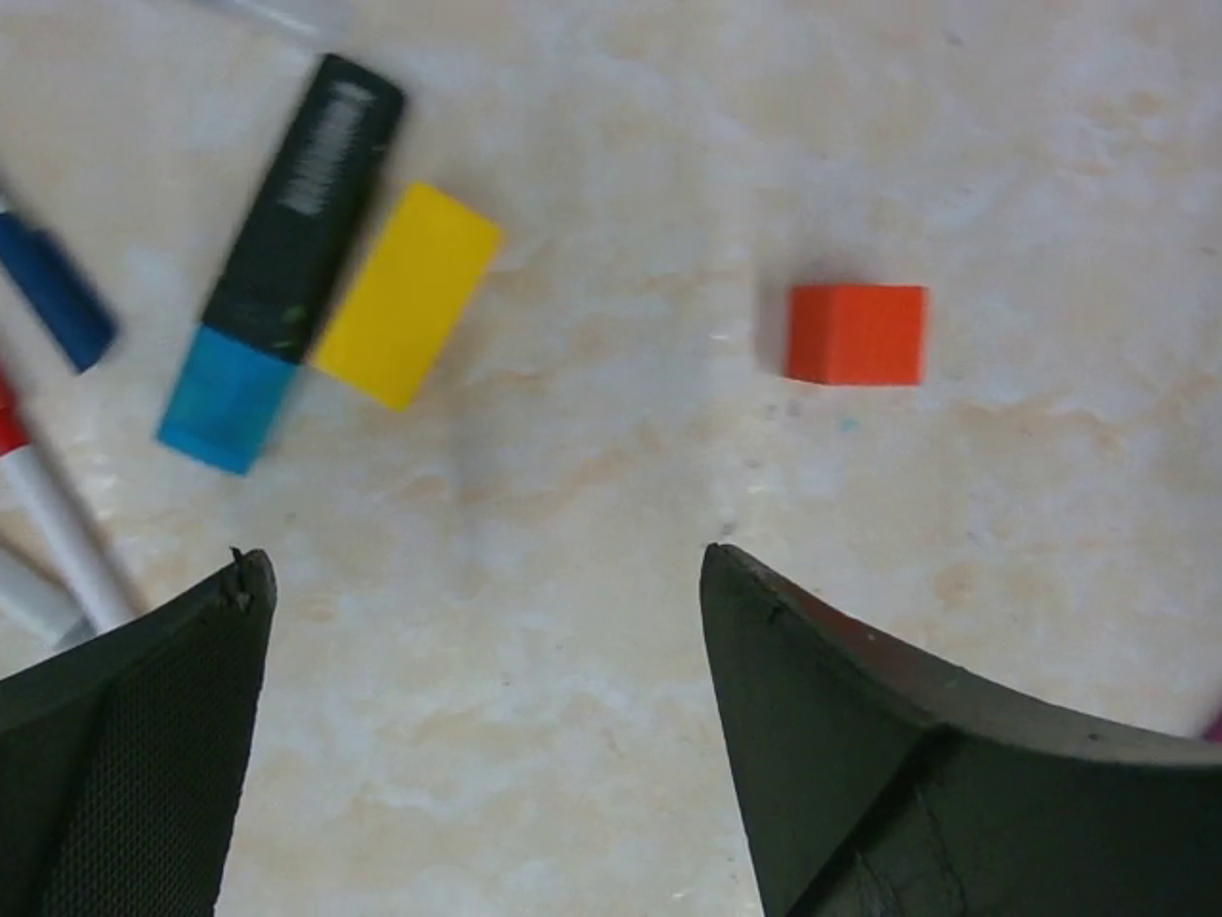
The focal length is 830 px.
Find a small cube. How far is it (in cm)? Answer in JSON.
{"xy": [858, 323], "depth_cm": 20.1}
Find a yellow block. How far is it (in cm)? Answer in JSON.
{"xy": [436, 247], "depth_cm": 19.2}
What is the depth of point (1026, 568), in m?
0.24
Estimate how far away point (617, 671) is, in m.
0.24
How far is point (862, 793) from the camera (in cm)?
8.5
